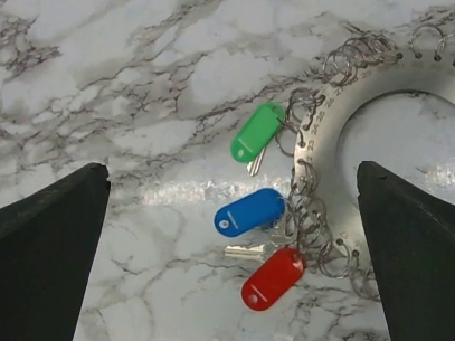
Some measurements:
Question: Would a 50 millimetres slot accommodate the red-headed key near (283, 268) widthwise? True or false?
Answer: True

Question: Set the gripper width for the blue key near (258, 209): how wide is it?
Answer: Around 20 millimetres

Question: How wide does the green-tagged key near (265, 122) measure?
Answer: Around 21 millimetres

